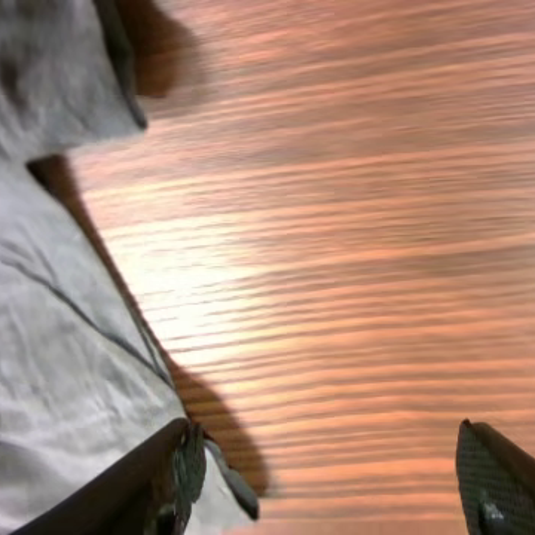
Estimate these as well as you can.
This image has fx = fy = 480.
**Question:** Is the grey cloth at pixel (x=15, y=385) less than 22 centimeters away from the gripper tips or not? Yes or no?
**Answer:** yes

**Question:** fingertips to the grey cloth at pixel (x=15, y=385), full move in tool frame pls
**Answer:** left by 12.9 centimeters / down by 5.5 centimeters / forward by 8.5 centimeters

